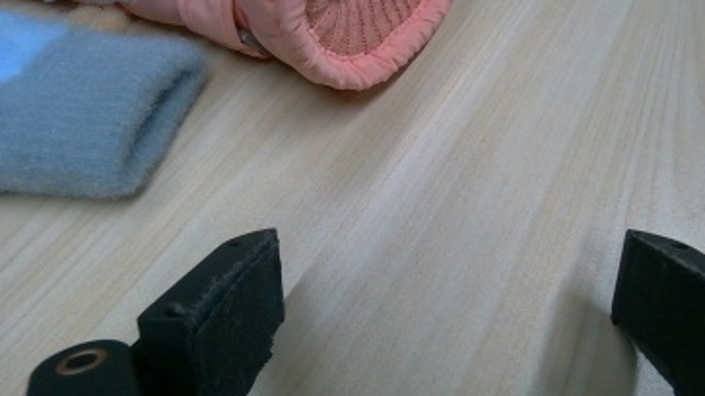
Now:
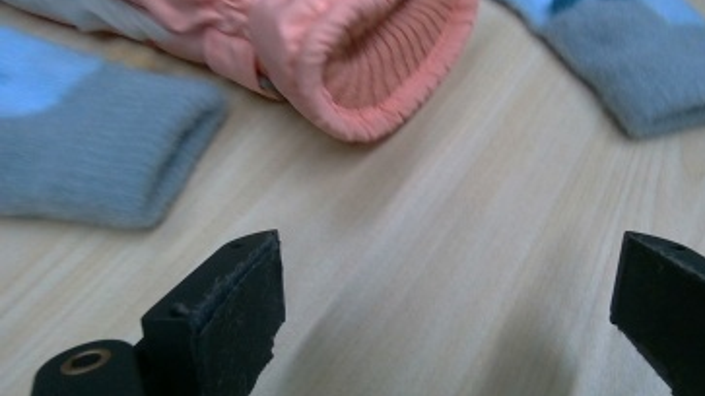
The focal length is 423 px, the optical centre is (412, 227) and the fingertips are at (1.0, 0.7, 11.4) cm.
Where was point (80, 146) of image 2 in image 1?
[46, 111]
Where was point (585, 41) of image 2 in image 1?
out of view
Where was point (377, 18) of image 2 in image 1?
out of view
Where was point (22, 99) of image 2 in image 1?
out of view
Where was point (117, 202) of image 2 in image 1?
[90, 167]
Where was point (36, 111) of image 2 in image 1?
out of view
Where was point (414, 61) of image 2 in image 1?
[405, 5]
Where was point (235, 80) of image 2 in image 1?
[216, 39]
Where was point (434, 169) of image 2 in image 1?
[434, 119]
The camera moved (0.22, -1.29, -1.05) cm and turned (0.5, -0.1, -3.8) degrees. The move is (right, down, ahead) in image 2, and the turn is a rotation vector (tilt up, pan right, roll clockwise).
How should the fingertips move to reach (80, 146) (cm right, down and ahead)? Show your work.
Match in image 1: (46, 111)
Lens distortion: small
With the camera's turn undone = (46, 111) rotated by (-0.5, 0.1, 3.8) degrees = (57, 91)
Disparity in y = 91 − 146 = -55 px
Pixels from centre = 91 − 227 = -136 px
Depth = (focal length × move down − pixels from centre × move ahead) / disparity = (423 × (-1.29) − (-136) × (-1.05)) / (-55) = (-545.67 − 142.8) / (-55) = -688.47 / (-55) = 12.5 cm
Right of the camera = (x − centre x) × depth / focal length = (80 − 412) × 12.5 / 423 = -9.8 cm
Down from the camera = (y − centre y) × depth / focal length = (146 − 227) × 12.5 / 423 = -2.4 cm
Offset = (right, down, depth) − fingertips = (-9.8, -2.4, 12.5) − (1.0, 0.7, 11.4) = (-10.8, -3.1, 1.1) cm
If I closed now, would that point be between the fingertips? no
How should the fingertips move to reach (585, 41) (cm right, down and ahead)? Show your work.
Match in image 1: out of view, so can't triangulate
Depth by eye ≈ 16.4 cm
Right of the camera = (x − centre x) × depth / focal length = (585 − 412) × 16.4 / 423 = 6.7 cm
Down from the camera = (y − centre y) × depth / focal length = (41 − 227) × 16.4 / 423 = -7.2 cm
Offset = (right, down, depth) − fingertips = (6.7, -7.2, 16.4) − (1.0, 0.7, 11.4) = (5.7, -7.9, 5.0) cm
If I closed now, would that point be between the fingertips? no
